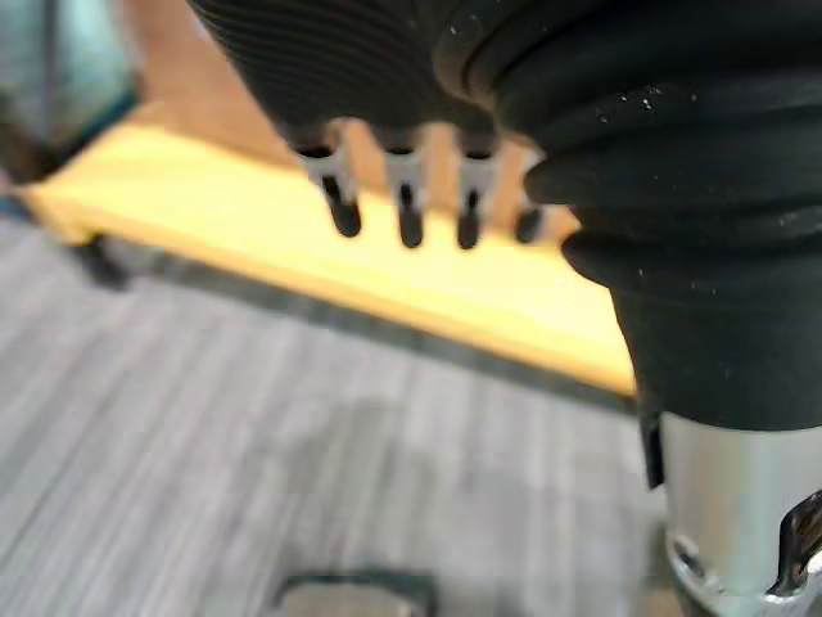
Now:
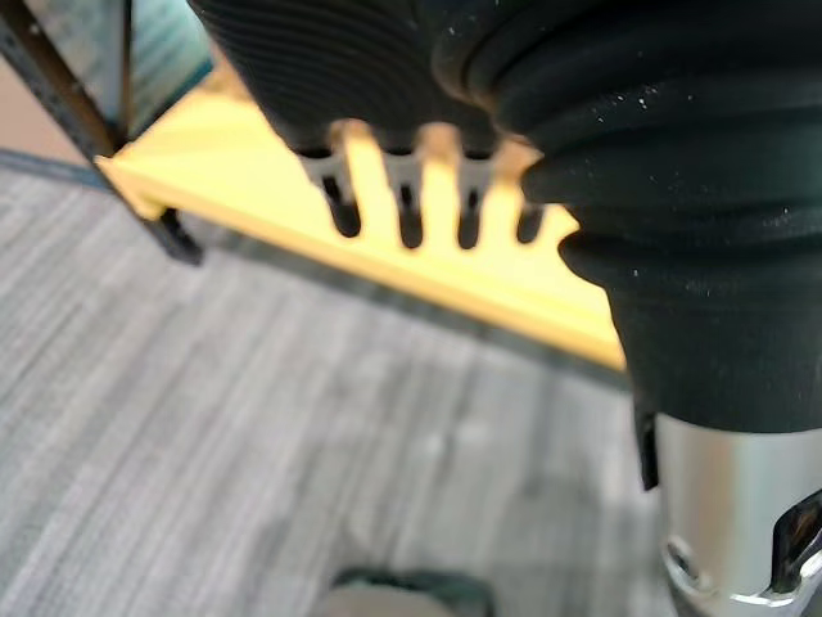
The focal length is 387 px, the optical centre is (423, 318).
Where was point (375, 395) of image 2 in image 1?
[315, 407]
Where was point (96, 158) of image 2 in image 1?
[19, 186]
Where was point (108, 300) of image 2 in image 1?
[25, 329]
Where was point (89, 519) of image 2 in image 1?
[14, 556]
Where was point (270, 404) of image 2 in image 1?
[208, 423]
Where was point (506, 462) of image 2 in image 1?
[438, 458]
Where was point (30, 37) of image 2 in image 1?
out of view
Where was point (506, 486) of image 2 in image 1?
[439, 479]
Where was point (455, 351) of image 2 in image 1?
[388, 362]
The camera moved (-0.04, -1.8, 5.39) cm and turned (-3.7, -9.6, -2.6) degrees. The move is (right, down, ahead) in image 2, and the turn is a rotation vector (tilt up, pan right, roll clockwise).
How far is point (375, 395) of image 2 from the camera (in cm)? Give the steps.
Same point in image 1: (315, 407)
Lens distortion: small
With the camera's turn undone = (315, 407) rotated by (3.7, 9.6, 2.6) degrees = (380, 375)
Disparity in y = 375 − 395 = -20 px
Pixels from centre = 375 − 318 = 57 px
Depth = (focal length × move down − pixels from centre × move ahead) ÷ disparity = (387 × (-1.8) − 57 × 5.39) ÷ (-20) = (-696.6 − 307.23) ÷ (-20) = -1003.83 ÷ (-20) = 50.2 cm
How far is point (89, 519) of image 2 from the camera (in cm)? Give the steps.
Same point in image 1: (14, 556)
Lens distortion: too large to triangulate
Depth ≈ 42.5 cm
